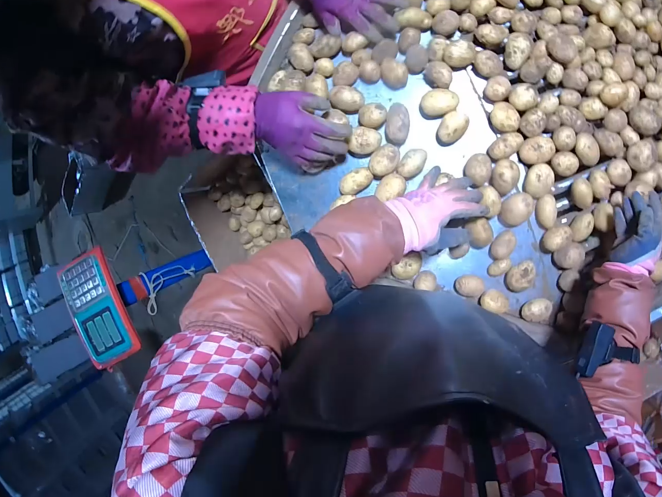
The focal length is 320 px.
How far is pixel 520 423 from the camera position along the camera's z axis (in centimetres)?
14.7

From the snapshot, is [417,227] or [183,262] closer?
[417,227]

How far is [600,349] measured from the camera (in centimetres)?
26.9

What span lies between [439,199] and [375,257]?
126mm

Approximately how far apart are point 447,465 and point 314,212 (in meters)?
0.501

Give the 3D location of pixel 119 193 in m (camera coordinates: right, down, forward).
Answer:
(-1.612, -0.356, 1.967)

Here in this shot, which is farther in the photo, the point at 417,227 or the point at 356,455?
the point at 417,227

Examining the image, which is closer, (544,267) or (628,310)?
(628,310)

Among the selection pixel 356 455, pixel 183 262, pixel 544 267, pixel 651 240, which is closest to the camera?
pixel 356 455

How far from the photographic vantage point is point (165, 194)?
174.6cm

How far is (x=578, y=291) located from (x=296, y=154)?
535 millimetres

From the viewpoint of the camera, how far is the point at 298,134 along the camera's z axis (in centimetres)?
43.7

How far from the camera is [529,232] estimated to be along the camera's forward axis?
47.6 cm

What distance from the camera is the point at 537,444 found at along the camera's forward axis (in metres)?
0.131

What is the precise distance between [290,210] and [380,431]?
19.25 inches

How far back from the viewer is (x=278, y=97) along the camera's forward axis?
42.6cm

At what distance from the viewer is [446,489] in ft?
0.367

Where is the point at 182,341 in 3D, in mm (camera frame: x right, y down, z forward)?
(-140, 84, 261)

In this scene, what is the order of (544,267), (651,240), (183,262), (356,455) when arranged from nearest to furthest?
(356,455) < (651,240) < (544,267) < (183,262)

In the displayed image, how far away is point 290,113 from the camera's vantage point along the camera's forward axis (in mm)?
424

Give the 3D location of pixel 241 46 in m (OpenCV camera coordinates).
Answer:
(-0.181, -0.345, 0.470)

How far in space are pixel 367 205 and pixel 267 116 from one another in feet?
0.645

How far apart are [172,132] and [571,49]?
0.626 m
